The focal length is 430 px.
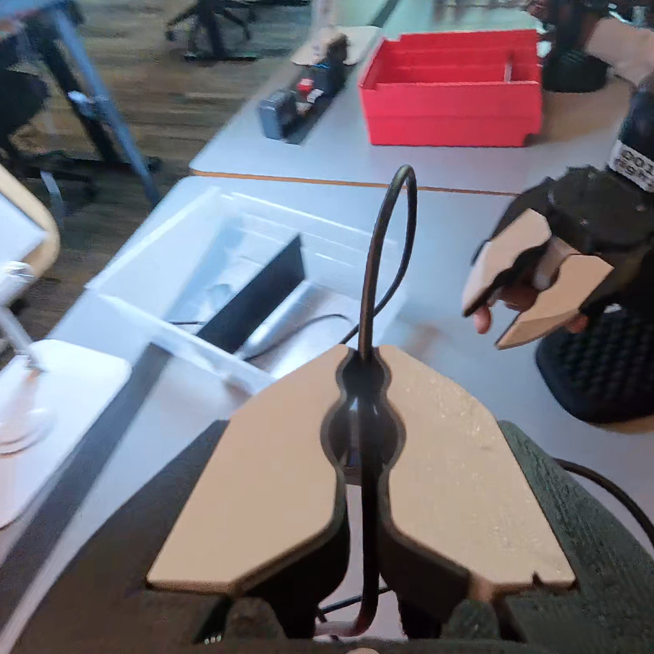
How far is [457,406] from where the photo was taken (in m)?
0.095

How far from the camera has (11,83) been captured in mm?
2020

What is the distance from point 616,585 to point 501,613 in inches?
0.71

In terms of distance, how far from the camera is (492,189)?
0.693m

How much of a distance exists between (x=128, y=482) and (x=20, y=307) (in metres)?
1.706

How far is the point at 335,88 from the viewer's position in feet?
3.243

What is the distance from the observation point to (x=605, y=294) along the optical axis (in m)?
0.270

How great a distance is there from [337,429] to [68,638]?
0.057 m

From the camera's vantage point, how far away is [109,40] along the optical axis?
3876 millimetres

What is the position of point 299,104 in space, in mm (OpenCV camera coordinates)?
(-47, -451, 985)

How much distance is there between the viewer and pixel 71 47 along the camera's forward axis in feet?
2.276

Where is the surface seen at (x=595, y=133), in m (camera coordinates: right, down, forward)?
(0.464, -0.322, 0.748)

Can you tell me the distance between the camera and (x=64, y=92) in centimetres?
227.9

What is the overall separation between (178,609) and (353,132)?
2.993 feet

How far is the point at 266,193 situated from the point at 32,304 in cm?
151.5

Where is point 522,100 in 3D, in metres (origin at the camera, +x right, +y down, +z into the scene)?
(0.306, -0.339, 0.689)

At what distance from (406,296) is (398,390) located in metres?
0.443

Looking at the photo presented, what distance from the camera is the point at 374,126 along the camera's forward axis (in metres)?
0.799
